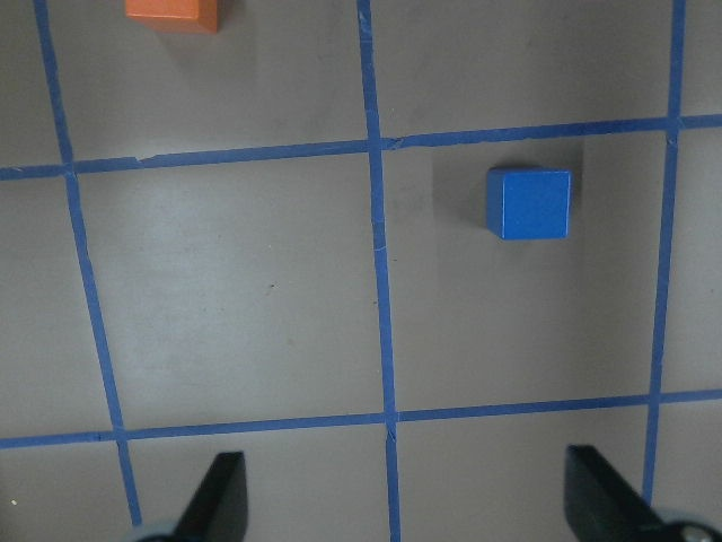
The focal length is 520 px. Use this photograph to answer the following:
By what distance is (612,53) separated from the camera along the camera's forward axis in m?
0.401

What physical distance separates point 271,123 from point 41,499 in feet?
1.351

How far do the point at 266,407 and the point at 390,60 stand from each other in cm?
31.0

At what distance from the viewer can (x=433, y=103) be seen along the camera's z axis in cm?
41.0

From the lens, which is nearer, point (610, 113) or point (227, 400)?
point (610, 113)

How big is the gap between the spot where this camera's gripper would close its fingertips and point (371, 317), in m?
0.291

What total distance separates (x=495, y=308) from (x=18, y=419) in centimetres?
43.8

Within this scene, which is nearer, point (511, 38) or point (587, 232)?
point (511, 38)

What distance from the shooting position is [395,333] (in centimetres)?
45.4

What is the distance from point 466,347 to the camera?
457mm

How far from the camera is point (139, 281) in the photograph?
1.451 feet

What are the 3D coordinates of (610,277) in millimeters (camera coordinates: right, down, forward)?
(209, 5, 443)

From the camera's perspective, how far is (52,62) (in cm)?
40.2

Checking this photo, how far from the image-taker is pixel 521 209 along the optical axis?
0.379 metres

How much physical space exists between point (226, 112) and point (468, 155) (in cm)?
19.4

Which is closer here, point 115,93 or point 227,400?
point 115,93

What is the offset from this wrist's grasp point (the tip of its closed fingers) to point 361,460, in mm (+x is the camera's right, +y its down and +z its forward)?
(-13, 116, 323)

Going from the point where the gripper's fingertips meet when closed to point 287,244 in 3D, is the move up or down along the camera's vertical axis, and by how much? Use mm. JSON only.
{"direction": "up", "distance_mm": 80}

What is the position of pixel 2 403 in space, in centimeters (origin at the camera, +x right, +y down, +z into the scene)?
(-32.4, 11.9, 46.8)

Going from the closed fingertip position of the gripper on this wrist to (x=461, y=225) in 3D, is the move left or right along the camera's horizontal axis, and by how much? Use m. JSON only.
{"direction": "right", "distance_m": 0.069}

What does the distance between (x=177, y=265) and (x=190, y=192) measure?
2.47 inches

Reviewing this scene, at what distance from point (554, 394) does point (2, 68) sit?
1.729ft

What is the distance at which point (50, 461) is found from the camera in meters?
0.482

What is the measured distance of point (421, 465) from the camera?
48.5cm

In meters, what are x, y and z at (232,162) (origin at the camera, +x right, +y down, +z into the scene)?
(-0.104, -0.087, 0.419)
